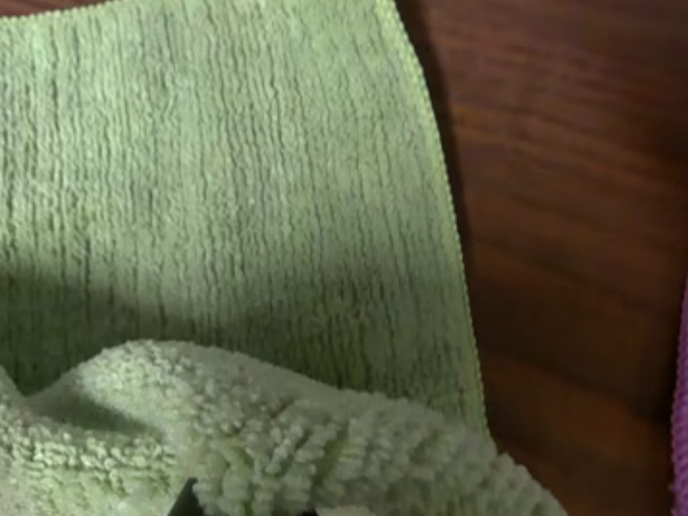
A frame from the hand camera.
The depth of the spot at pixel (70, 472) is 108 millimetres.
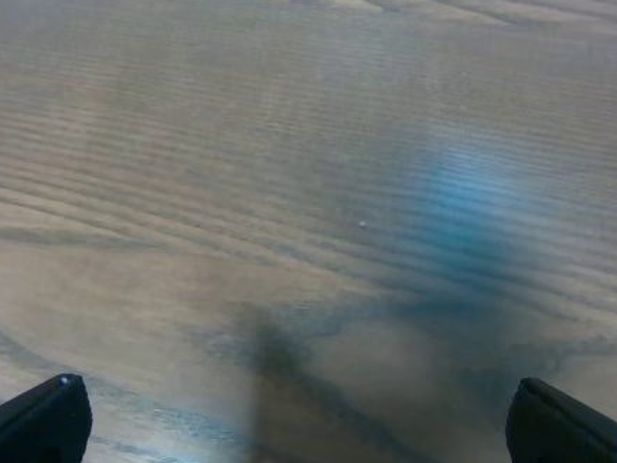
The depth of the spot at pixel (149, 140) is 249 millimetres.
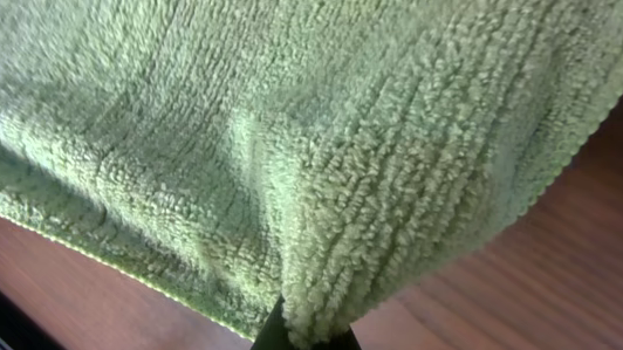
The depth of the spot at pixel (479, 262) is 134 millimetres.
